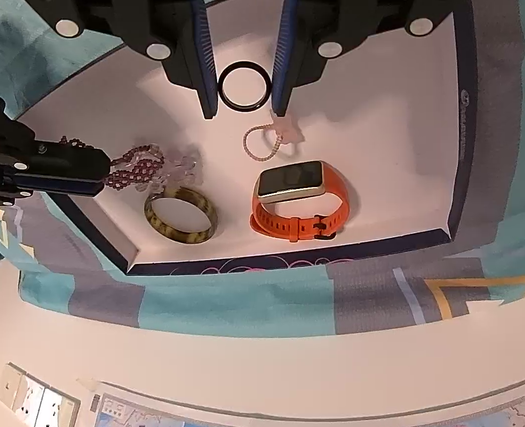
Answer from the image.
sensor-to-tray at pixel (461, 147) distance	14.6 cm
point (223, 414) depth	27.6 cm
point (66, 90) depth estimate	16.6 cm
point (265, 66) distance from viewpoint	14.9 cm
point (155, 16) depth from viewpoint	6.2 cm
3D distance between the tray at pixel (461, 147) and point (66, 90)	25.7 cm
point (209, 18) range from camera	13.0 cm
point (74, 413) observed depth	30.4 cm
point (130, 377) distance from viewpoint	33.4 cm
